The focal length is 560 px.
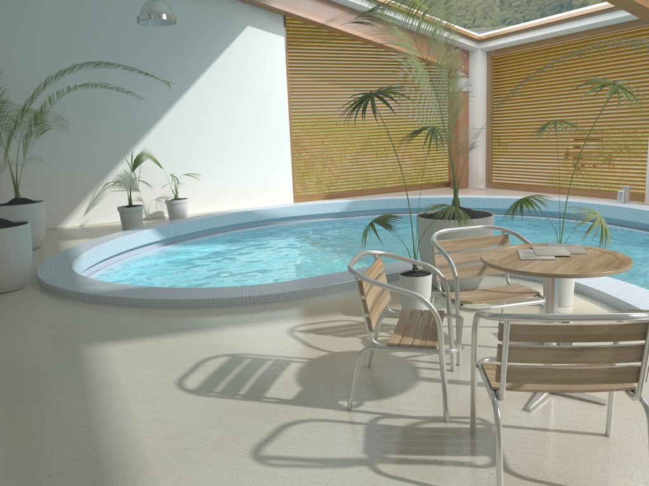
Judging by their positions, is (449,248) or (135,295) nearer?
(449,248)

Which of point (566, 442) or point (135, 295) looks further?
point (135, 295)

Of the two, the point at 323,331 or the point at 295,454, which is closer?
the point at 295,454

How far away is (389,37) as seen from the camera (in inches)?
455

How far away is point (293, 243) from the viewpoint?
8.66 m

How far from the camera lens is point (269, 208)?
10438mm

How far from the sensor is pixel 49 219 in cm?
952

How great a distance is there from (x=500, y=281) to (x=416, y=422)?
8.79 ft

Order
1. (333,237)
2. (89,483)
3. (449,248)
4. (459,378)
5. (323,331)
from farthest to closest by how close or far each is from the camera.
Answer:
(333,237)
(323,331)
(449,248)
(459,378)
(89,483)

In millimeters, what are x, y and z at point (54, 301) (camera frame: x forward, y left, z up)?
(5093, 2449, -531)

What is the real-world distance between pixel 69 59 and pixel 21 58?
27.5 inches

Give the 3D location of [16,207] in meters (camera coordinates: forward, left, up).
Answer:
(7.40, 4.05, 0.47)

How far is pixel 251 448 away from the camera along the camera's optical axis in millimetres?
2528

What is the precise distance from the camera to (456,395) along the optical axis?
295cm

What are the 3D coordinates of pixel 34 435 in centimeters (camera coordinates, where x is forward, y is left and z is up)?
(274, 141, -94)

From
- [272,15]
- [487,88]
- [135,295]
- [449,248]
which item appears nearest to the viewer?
[449,248]

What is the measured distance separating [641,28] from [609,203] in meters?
3.12

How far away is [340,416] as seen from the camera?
278 cm

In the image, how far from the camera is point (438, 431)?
2600 mm

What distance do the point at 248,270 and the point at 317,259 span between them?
0.98 meters

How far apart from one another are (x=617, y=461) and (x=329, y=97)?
34.6ft

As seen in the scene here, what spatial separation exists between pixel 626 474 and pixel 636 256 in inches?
211

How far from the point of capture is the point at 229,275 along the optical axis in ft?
22.4
